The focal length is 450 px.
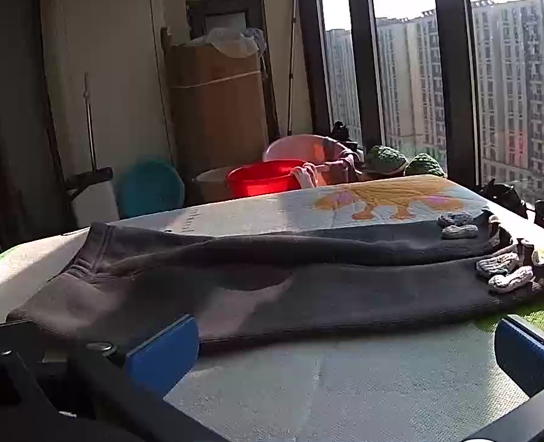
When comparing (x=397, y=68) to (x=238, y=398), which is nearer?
(x=238, y=398)

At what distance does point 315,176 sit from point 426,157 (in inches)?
16.87

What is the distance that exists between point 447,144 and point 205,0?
168.5 cm

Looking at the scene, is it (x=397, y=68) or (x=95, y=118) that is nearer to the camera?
(x=397, y=68)

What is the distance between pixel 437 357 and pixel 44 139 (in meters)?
2.493

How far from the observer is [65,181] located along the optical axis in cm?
234.0

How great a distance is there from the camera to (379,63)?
1.906m

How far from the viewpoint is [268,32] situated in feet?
8.167

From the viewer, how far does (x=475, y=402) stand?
0.219 m

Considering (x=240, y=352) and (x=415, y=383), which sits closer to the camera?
(x=415, y=383)

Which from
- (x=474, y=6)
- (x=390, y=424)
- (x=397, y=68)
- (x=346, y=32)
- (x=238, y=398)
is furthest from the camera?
(x=346, y=32)

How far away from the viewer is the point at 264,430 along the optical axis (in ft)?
0.770

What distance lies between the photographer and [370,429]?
22.0 centimetres

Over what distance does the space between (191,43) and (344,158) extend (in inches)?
38.29

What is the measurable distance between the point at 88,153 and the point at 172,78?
2.044 feet

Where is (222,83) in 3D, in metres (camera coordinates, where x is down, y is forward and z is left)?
(-0.671, 2.178, 0.257)

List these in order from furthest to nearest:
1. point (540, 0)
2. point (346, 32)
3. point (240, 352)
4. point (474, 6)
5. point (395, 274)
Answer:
point (346, 32), point (474, 6), point (540, 0), point (395, 274), point (240, 352)

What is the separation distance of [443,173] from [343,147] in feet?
2.471

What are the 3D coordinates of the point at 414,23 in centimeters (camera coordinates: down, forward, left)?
(-75.7, 156.7, -52.5)

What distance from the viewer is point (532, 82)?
1.084 meters

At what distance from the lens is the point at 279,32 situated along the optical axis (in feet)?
8.213

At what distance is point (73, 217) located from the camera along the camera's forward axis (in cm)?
197.8

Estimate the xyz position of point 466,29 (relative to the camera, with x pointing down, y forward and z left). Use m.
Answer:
(-0.592, 1.222, -0.582)
